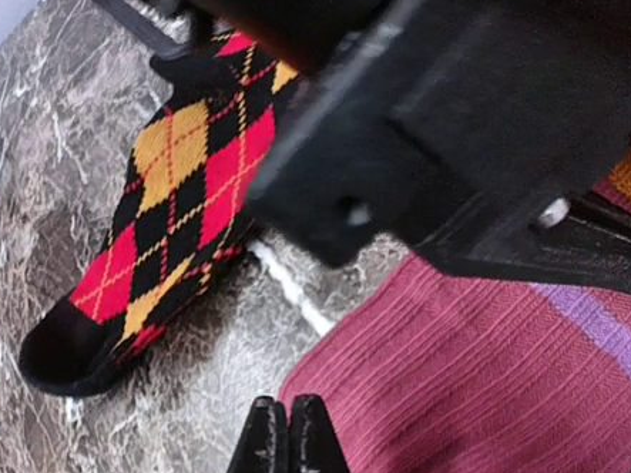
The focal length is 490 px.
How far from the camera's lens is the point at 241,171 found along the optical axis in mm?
183

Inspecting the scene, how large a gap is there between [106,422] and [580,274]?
0.178 m

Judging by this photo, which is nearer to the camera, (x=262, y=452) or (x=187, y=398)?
(x=262, y=452)

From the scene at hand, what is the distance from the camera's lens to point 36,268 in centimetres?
23.0

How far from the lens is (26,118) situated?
0.294 m

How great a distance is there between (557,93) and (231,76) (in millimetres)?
170

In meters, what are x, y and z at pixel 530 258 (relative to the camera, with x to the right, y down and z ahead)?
(0.036, 0.003, 0.076)

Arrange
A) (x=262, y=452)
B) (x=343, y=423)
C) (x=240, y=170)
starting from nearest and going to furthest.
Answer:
1. (x=262, y=452)
2. (x=343, y=423)
3. (x=240, y=170)

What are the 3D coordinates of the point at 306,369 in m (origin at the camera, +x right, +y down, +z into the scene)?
(-0.002, 0.040, 0.142)

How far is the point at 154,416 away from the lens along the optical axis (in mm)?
167

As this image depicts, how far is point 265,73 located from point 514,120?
0.161 meters

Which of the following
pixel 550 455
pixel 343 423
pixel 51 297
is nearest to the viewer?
pixel 550 455

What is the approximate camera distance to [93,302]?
0.190 m

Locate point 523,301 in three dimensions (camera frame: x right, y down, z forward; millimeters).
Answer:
(57, 17, 124)

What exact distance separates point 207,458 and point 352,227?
0.135 m

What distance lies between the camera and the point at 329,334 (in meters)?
0.144

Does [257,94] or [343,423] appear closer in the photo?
[343,423]

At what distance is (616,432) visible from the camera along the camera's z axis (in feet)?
0.336

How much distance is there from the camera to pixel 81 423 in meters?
0.181

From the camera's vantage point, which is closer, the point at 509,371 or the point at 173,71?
the point at 509,371

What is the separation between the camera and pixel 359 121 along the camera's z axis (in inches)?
1.70

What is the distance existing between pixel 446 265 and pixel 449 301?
0.062 m

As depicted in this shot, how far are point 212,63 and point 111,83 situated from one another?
9.6 cm
